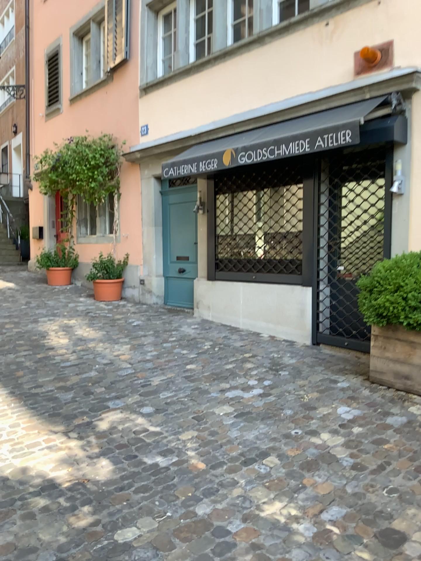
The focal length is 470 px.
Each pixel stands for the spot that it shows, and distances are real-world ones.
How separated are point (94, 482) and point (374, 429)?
1.80m

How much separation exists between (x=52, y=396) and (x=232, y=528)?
201 cm

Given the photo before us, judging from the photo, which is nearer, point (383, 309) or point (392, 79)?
point (383, 309)

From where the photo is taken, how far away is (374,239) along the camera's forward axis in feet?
15.4

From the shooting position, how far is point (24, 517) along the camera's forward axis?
83.0 inches

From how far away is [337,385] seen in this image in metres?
3.88

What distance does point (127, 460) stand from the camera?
8.54 ft

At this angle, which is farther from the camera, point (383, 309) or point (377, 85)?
point (377, 85)

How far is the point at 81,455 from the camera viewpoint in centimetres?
265

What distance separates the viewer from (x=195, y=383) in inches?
153

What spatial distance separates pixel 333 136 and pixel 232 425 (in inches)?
103

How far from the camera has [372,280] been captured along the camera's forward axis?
3842mm

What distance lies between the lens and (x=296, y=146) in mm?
4461

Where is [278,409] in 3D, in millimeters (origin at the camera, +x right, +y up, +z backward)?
(485, -946, -3363)

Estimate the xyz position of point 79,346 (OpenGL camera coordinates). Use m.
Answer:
(-1.40, -0.71, -4.91)

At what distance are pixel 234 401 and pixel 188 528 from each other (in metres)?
1.51

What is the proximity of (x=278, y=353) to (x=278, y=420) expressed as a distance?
5.73 ft

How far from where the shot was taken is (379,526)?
6.83 ft

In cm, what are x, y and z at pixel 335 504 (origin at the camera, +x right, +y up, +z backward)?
(60, -108, -223)

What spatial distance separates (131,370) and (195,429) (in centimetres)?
134
